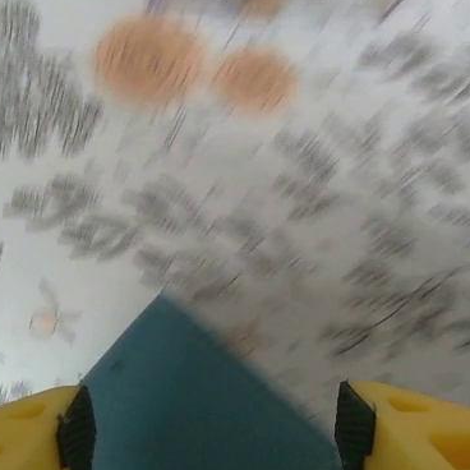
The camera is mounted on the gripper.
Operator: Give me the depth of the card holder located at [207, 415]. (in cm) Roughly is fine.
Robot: approximately 15 centimetres
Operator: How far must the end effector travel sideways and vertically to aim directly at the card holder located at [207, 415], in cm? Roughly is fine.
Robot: 0 centimetres to the left and 5 centimetres down
